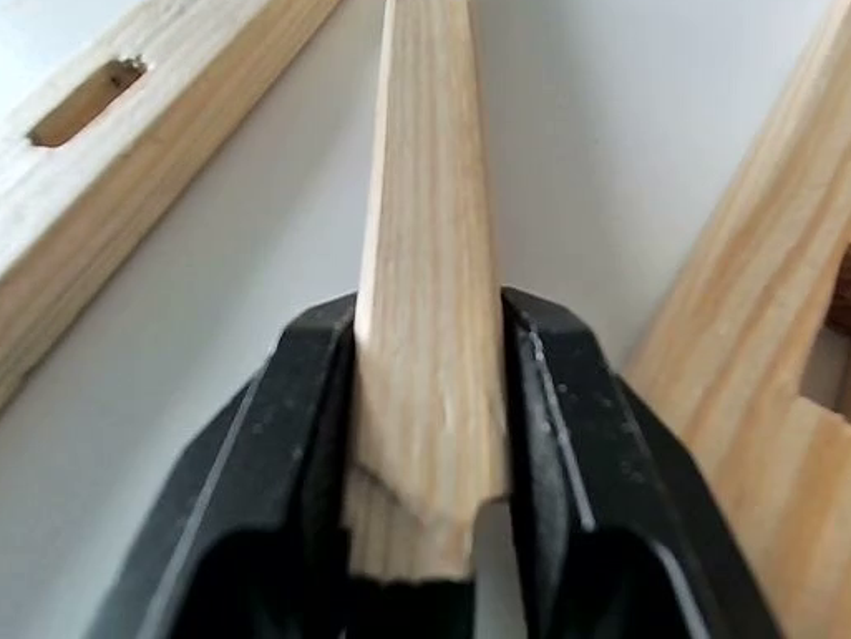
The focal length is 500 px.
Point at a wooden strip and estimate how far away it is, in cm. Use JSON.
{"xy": [430, 455], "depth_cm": 6.5}
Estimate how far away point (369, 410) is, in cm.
6.9
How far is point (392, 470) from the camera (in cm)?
6.5
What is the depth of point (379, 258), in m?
0.08
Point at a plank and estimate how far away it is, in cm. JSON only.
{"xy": [17, 236], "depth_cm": 9.1}
